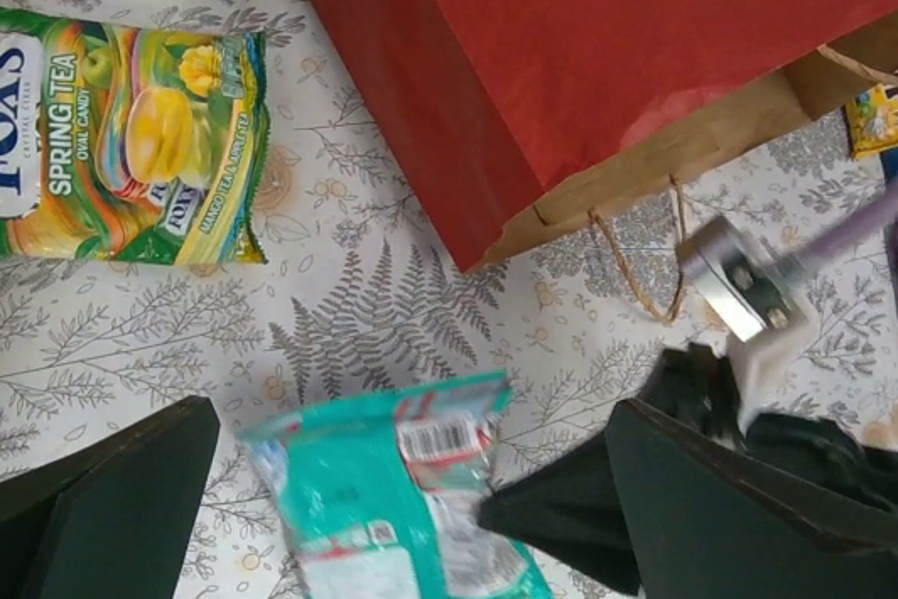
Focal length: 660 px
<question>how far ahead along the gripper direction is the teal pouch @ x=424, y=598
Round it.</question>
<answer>about 1 inch</answer>
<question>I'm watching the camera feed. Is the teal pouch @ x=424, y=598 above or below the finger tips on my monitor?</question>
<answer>below</answer>
